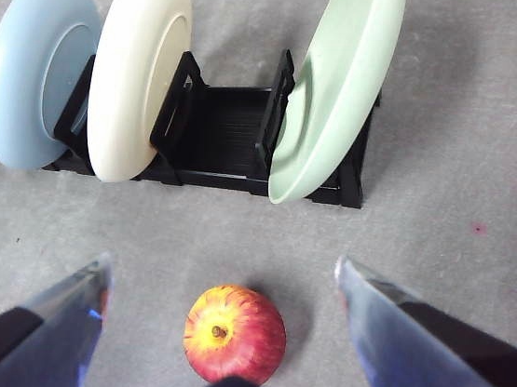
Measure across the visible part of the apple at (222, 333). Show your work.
Physical size ~ 7.2 cm
Endpoints: (184, 331), (286, 337)
Size in the image = sqrt((286 - 184)**2 + (337 - 331)**2) = 102 px
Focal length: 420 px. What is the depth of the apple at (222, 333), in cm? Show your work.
Distance = focal length * physical size / size in the image = 420 * 7.2 / 102 = 29.6 cm
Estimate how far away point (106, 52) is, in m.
0.274
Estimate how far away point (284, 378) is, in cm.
31.5
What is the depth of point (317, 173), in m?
0.253
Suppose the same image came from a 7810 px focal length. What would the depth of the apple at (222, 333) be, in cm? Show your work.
Distance = focal length * physical size / size in the image = 7810 * 7.2 / 102 = 551.3 cm
